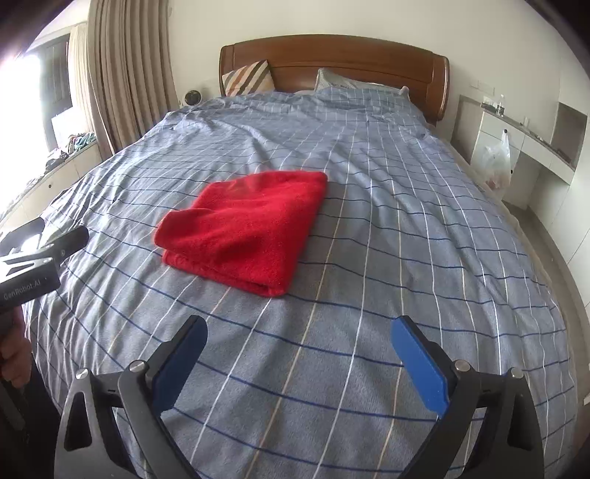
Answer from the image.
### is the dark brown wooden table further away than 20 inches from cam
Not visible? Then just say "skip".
skip

### Point to a red cloth. Not visible? Then just say "skip".
[247, 225]

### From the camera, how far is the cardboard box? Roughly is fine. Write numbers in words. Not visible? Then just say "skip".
skip

### Estimate the distance from the camera to the point at [217, 368]. Roughly is fine. Write numbers in words.
Seven inches

### Give me the depth of the point at [290, 70]. Roughly is fine. Write numbers in words.
Fifty-two inches

